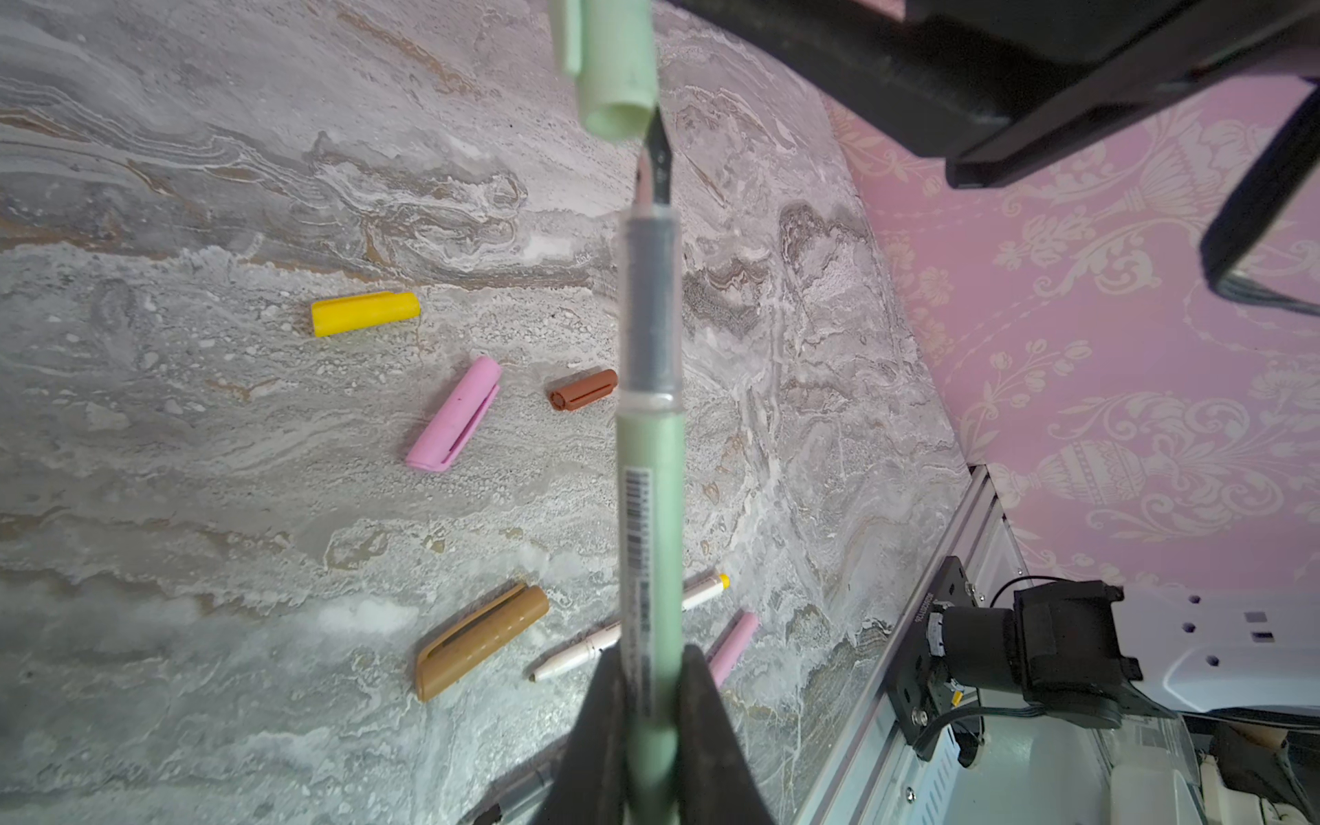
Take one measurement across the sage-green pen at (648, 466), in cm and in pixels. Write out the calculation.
Actual span ≈ 1.1 cm
Edge pixels: (617, 467), (683, 466)
Span in the image = √((683 - 617)² + (467 - 466)²) = 66 px
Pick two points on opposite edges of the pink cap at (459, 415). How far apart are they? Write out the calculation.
Actual span ≈ 5.6 cm
Edge pixels: (422, 470), (496, 363)
Span in the image = √((496 - 422)² + (470 - 363)²) = 130 px
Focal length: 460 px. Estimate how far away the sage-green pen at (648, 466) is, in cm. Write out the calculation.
Distance = focal length × actual span / span in the image = 460 × 1.1 / 66 = 7.7 cm
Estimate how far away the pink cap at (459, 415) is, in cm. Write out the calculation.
Distance = focal length × actual span / span in the image = 460 × 5.6 / 130 = 19.8 cm
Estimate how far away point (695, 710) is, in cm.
7.4
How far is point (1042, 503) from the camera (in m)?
0.625
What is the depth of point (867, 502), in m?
0.432
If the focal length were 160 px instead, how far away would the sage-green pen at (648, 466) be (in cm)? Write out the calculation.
Distance = focal length × actual span / span in the image = 160 × 1.1 / 66 = 2.7 cm
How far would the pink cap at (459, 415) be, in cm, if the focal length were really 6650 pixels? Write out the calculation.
Distance = focal length × actual span / span in the image = 6650 × 5.6 / 130 = 286.5 cm
